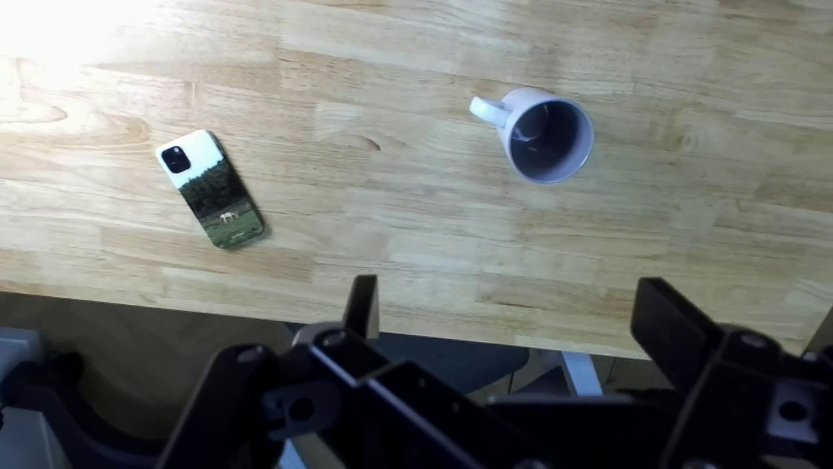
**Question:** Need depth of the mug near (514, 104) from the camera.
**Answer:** About 49.6 centimeters.

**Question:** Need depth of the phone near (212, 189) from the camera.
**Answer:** About 60.4 centimeters.

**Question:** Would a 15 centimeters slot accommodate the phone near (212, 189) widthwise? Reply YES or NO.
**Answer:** YES.

